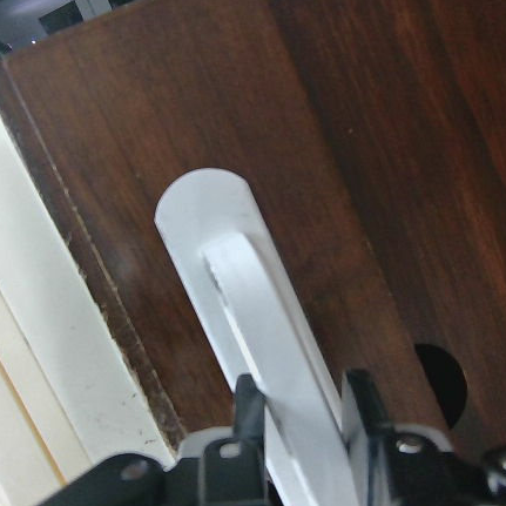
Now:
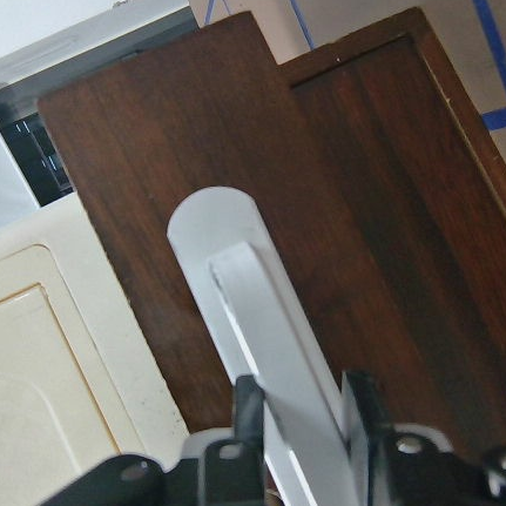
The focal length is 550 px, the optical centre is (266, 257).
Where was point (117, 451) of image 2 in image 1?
[63, 483]
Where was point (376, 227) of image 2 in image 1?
[424, 183]
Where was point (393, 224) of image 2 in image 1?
[447, 180]
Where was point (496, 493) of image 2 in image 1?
on the gripper
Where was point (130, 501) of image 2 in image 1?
on the gripper
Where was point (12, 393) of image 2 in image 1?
out of view
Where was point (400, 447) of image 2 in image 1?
on the gripper
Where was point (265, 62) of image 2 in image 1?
moved
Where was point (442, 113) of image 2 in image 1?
out of view
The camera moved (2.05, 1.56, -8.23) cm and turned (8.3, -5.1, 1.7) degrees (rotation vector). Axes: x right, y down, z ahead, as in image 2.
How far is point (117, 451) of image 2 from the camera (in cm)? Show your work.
Same point in image 1: (63, 483)
Lens distortion: small
Without the rotation = (63, 483) rotated by (-8.3, 5.1, -1.7) degrees = (113, 580)
Parallax in y = 580 - 451 = 129 px
Pixels from centre = 580 - 257 = 323 px
Depth = (focal length * move down - pixels from centre * move ahead) / parallax = (550 * 1.56 - 323 * (-8.23)) / 129 = (858 - (-2658.29)) / 129 = 3516.29 / 129 = 27.3 cm
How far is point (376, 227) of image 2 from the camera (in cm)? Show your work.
Same point in image 1: (424, 183)
Lens distortion: small
Without the rotation = (424, 183) rotated by (-8.3, 5.1, -1.7) degrees = (476, 257)
Parallax in x = 476 - 376 = 100 px
Pixels from centre = 476 - 266 = 210 px
Depth = (focal length * move right - pixels from centre * move ahead) / parallax = (550 * 2.05 - 210 * (-8.23)) / 100 = (1127.5 - (-1728.3)) / 100 = 2855.8 / 100 = 28.6 cm
